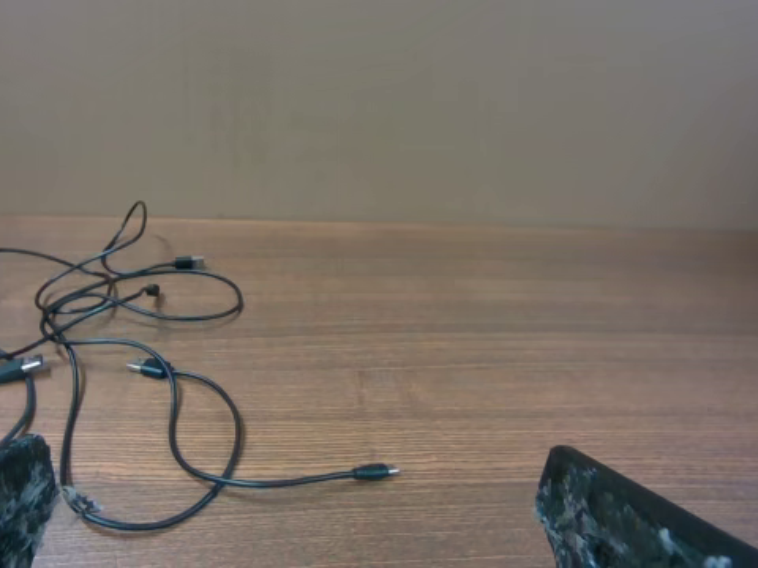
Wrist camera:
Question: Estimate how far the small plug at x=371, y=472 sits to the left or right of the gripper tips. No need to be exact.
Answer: 4 cm right

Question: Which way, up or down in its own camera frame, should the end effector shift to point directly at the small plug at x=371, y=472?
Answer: down

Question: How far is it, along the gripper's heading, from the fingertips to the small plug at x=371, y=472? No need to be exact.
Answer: about 15 cm

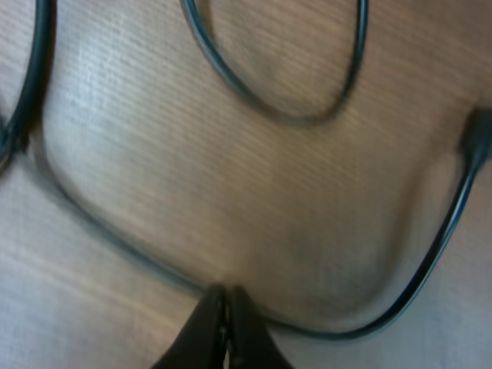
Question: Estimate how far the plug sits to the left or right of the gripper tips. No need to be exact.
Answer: 9 cm right

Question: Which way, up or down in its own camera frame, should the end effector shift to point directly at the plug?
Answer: up

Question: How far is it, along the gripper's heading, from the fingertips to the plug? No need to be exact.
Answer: about 4 cm

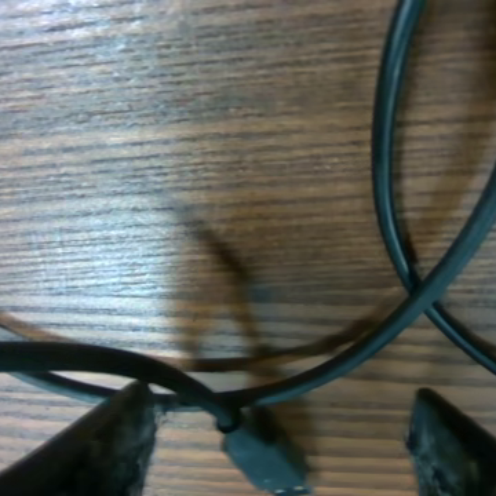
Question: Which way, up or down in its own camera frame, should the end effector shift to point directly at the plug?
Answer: down

